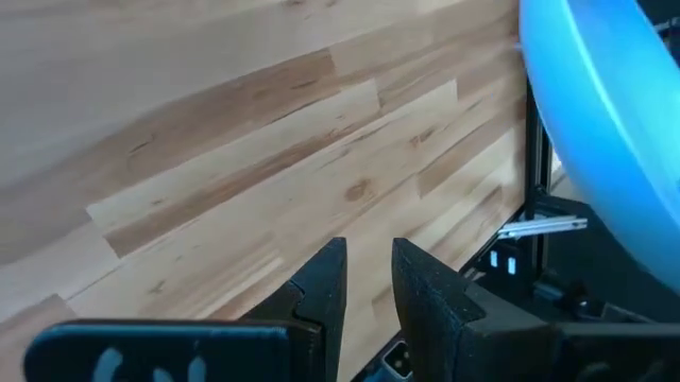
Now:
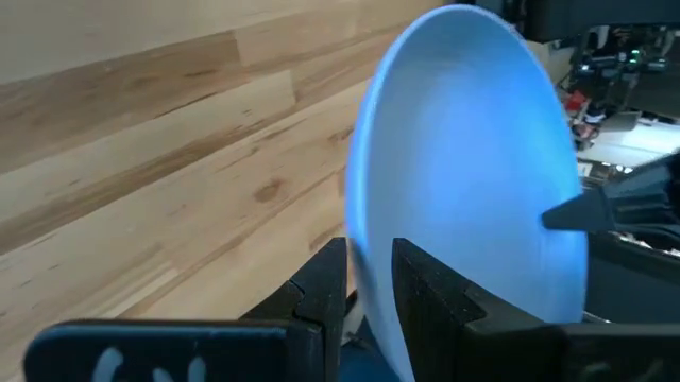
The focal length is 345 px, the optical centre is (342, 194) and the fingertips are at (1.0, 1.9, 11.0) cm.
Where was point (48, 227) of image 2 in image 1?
[195, 212]
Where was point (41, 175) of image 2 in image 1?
[191, 170]
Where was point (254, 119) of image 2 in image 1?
[346, 123]
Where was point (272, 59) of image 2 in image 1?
[360, 70]
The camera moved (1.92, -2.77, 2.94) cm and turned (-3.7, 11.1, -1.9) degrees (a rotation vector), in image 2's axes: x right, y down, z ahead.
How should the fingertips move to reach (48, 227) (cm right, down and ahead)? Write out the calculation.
Match in image 1: (195, 212)
Lens distortion: small
Corrected for the turn = (195, 212) rotated by (3.7, -11.1, 1.9) degrees = (108, 184)
Shift in x = 108 - 48 = 60 px
Pixels from centre = 108 - 342 = -234 px
Depth = (focal length * move right - pixels from centre * move ahead) / shift = (345 * 1.92 - (-234) * 2.94) / 60 = (662.4 - (-687.96)) / 60 = 1350.36 / 60 = 22.5 cm
Right of the camera: about -19.5 cm
Down from the camera: about 2.2 cm
From the fingertips = (right, down, depth) - fingertips = (-19.5, 2.2, 22.5) - (1.0, 1.9, 11.0) = (-20.5, 0.3, 11.5) cm
Between the fingers? no
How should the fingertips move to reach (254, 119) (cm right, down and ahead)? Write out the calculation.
Match in image 1: (346, 123)
Lens distortion: small
Corrected for the turn = (346, 123) rotated by (3.7, -11.1, 1.9) degrees = (281, 97)
Shift in x = 281 - 254 = 27 px
Pixels from centre = 281 - 342 = -61 px
Depth = (focal length * move right - pixels from centre * move ahead) / shift = (345 * 1.92 - (-61) * 2.94) / 27 = (662.4 - (-179.34)) / 27 = 841.74 / 27 = 31.2 cm
Right of the camera = (x - centre x) * depth / focal length = (254 - 342) * 31.2 / 345 = -8.0 cm
Down from the camera = (y - centre y) * depth / focal length = (119 - 194) * 31.2 / 345 = -6.8 cm
From the fingertips = (right, down, depth) - fingertips = (-8.0, -6.8, 31.2) - (1.0, 1.9, 11.0) = (-9.0, -8.7, 20.2) cm
Between the fingers? no
